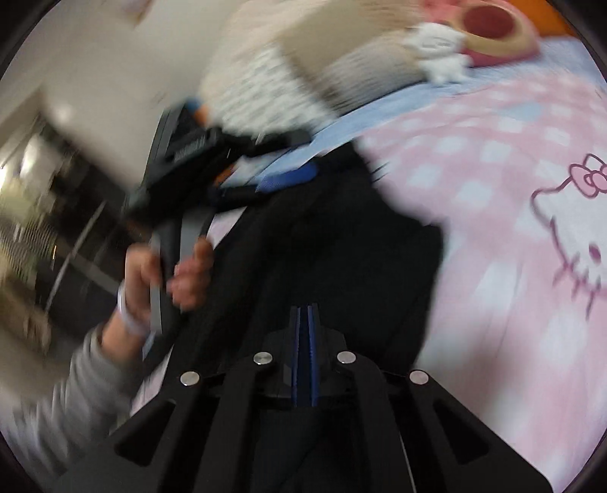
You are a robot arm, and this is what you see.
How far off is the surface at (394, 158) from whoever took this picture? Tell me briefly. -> The camera is separated from the surface at (394, 158) by 33.4 cm.
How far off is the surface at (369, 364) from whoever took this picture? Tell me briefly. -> The camera is separated from the surface at (369, 364) by 7.2 cm.
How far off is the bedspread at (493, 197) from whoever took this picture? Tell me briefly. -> The camera is separated from the bedspread at (493, 197) by 17.5 cm.
